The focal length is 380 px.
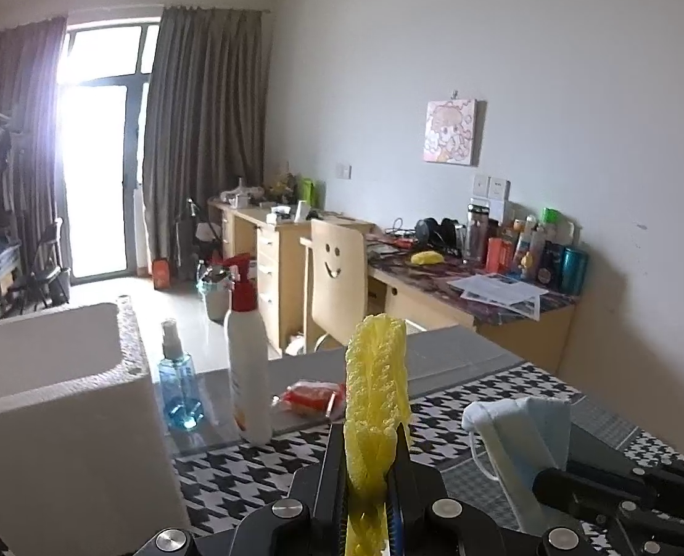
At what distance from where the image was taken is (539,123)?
3.880 feet

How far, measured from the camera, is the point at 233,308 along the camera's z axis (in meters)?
0.352

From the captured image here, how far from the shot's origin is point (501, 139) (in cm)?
134.4

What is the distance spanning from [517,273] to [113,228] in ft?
11.733

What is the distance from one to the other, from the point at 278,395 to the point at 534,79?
4.591 feet

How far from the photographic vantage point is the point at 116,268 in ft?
11.083

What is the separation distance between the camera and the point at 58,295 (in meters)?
2.545

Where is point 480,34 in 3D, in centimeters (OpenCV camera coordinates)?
(56.5, -109.0, 133.0)

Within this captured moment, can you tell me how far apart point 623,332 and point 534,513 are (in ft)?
3.782

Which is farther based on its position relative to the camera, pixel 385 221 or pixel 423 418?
pixel 385 221

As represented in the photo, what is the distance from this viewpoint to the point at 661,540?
78mm

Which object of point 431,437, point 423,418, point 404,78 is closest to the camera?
point 431,437

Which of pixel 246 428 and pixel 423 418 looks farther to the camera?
pixel 423 418

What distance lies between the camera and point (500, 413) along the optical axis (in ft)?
0.522

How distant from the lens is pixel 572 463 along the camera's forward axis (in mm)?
144

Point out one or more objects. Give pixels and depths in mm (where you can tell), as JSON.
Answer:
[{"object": "yellow foam net sleeve", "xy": [375, 376]}, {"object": "mask", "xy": [522, 437], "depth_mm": 149}, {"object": "red packet", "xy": [309, 394], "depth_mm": 436}, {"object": "blue bottle", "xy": [180, 388], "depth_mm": 373}, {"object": "white spray bottle", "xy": [246, 357], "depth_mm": 349}, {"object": "open white foam box", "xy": [47, 419], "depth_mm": 166}]

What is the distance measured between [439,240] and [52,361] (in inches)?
51.67

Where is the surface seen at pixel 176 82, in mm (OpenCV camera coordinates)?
(-1584, -1931, 3069)
